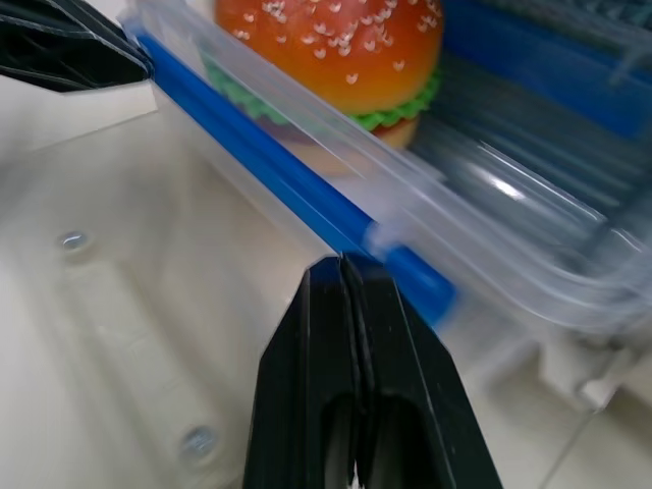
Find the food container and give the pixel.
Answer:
[336,154]

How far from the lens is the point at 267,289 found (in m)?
0.188

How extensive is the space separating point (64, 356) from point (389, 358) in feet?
0.504

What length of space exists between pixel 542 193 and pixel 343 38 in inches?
4.83

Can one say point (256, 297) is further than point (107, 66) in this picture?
Yes

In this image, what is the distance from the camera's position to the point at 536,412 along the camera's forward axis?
148 mm

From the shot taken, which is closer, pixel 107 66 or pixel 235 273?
pixel 107 66

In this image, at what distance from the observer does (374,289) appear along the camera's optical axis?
0.072 meters

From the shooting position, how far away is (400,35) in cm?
15.6

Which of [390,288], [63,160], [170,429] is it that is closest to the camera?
[390,288]

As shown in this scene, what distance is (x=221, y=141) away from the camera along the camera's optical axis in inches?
5.35

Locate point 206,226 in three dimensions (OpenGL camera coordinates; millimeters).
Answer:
(-61, 8, -215)

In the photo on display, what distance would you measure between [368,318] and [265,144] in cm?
7.9

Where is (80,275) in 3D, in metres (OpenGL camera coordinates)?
(-0.113, -0.016, -0.188)

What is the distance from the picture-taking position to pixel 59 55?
0.373ft

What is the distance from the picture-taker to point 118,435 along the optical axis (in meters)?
0.139

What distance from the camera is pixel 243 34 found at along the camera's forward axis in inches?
6.11

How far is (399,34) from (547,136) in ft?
0.399
